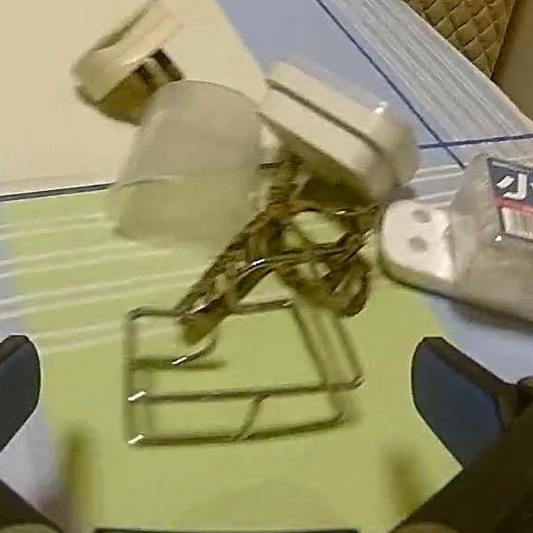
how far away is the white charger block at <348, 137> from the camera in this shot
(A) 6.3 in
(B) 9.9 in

B

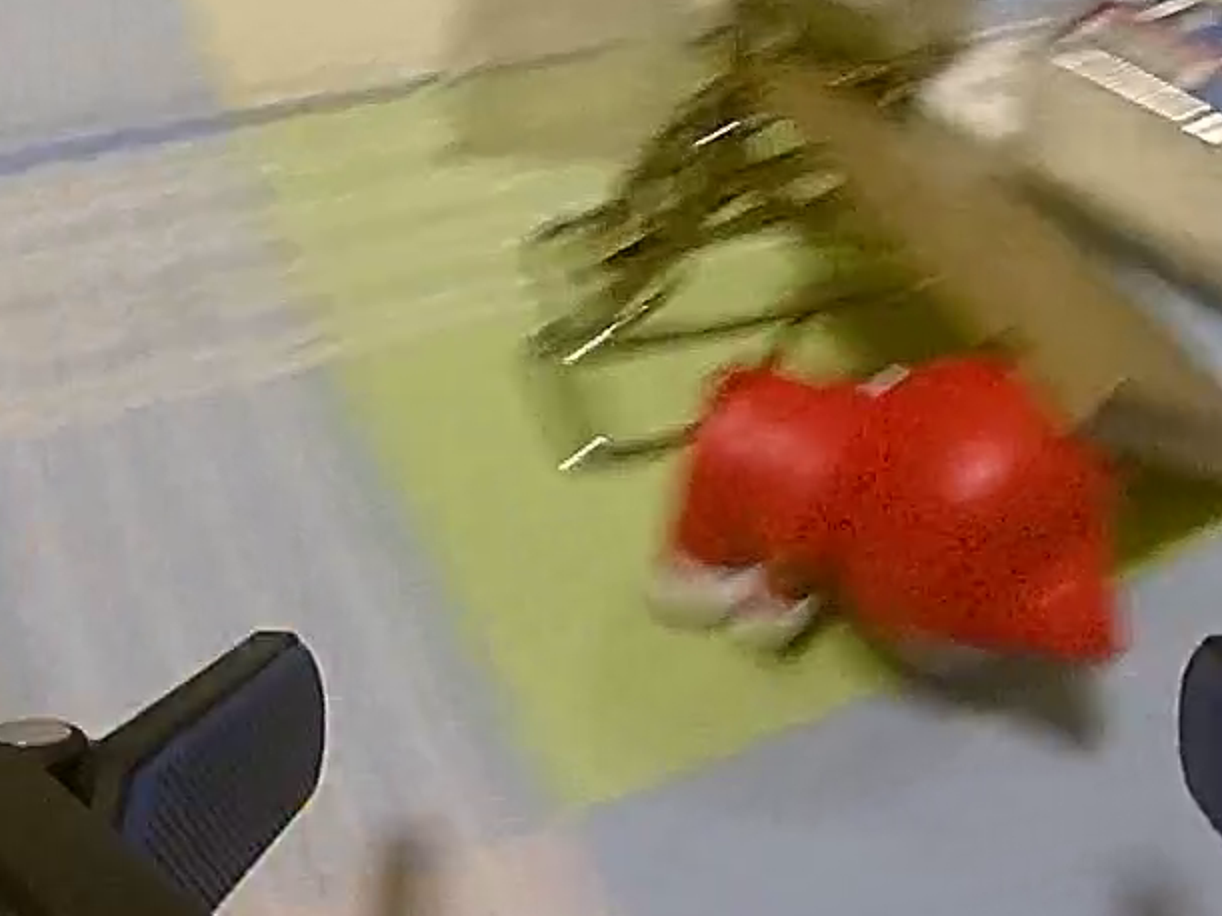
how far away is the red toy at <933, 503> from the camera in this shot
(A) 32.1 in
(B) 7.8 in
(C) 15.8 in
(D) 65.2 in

B

